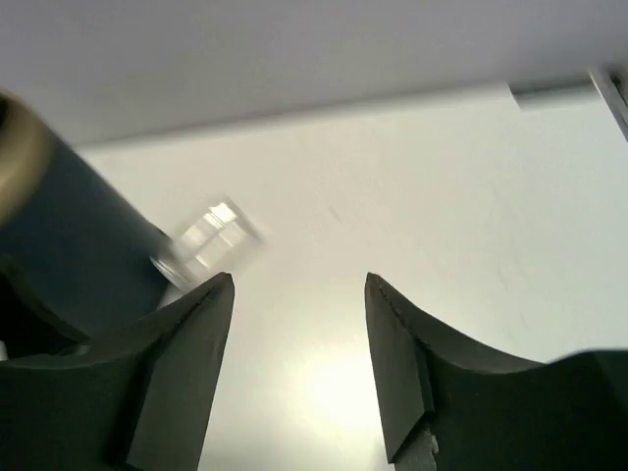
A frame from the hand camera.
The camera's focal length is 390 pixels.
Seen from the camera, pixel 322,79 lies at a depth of 62.4 centimetres.
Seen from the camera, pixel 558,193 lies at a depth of 47.4 centimetres.
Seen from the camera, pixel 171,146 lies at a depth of 70.3 centimetres.
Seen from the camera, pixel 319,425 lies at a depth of 39.8 centimetres.
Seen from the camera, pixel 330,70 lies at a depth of 60.8 centimetres.
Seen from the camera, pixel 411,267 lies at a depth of 46.8 centimetres.
